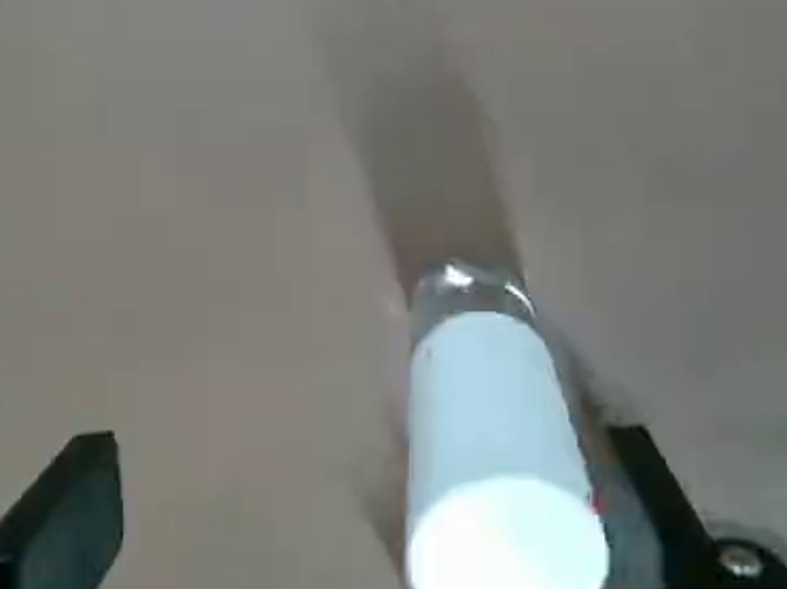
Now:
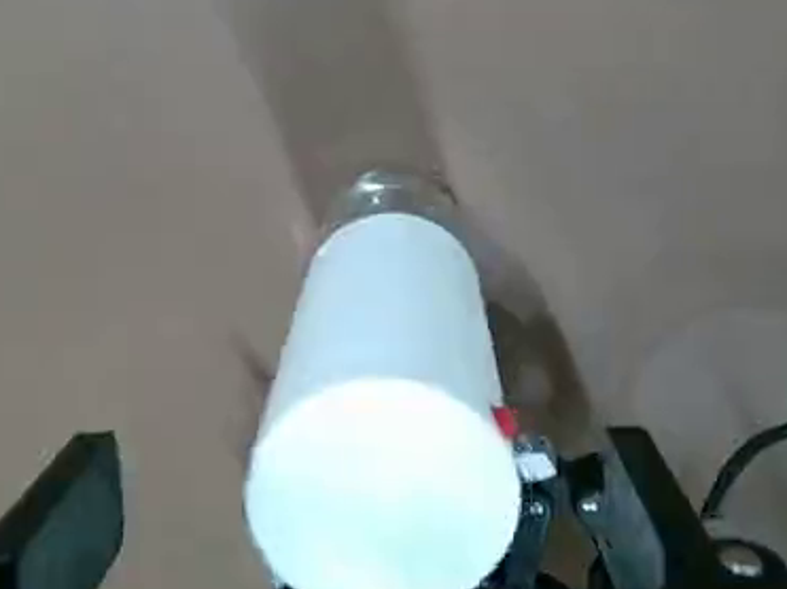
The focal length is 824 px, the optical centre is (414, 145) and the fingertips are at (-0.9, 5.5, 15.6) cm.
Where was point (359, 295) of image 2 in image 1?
[480, 397]
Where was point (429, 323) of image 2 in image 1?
[536, 425]
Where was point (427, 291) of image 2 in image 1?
[529, 394]
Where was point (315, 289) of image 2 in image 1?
[433, 384]
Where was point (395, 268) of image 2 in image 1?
[497, 368]
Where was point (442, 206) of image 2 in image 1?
[524, 303]
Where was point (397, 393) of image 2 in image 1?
[521, 488]
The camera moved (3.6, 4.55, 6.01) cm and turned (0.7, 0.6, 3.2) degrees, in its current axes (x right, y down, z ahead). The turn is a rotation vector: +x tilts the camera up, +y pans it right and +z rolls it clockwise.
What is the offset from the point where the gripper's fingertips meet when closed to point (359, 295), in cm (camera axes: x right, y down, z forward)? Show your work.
Match in image 1: (480, 397)
Lens distortion: small
Without the rotation = (480, 397) rotated by (-0.7, -0.6, -3.2) degrees = (486, 404)
Parallax in x = 486 - 359 = 127 px
Pixels from centre = 486 - 414 = 72 px
Depth = (focal length * move right - pixels from centre * move ahead) / parallax = (824 * 3.6 - 72 * 6.01) / 127 = (2966.4 - 432.72) / 127 = 2533.68 / 127 = 20.0 cm
Right of the camera = (x - centre x) * depth / focal length = (359 - 414) * 20.0 / 824 = -1.3 cm
Down from the camera = (y - centre y) * depth / focal length = (295 - 145) * 20.0 / 824 = 3.6 cm
Offset = (right, down, depth) - fingertips = (-1.3, 3.6, 20.0) - (-0.9, 5.5, 15.6) = (-0.4, -1.9, 4.4) cm
Between the fingers? no
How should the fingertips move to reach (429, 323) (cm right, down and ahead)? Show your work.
Match in image 1: (536, 425)
Lens distortion: small
Without the rotation = (536, 425) rotated by (-0.7, -0.6, -3.2) degrees = (543, 429)
Parallax in x = 543 - 429 = 114 px
Pixels from centre = 543 - 414 = 129 px
Depth = (focal length * move right - pixels from centre * move ahead) / parallax = (824 * 3.6 - 129 * 6.01) / 114 = (2966.4 - 775.29) / 114 = 2191.11 / 114 = 19.2 cm
Right of the camera = (x - centre x) * depth / focal length = (429 - 414) * 19.2 / 824 = 0.3 cm
Down from the camera = (y - centre y) * depth / focal length = (323 - 145) * 19.2 / 824 = 4.1 cm
Offset = (right, down, depth) - fingertips = (0.3, 4.1, 19.2) - (-0.9, 5.5, 15.6) = (1.2, -1.4, 3.6) cm
Between the fingers? no
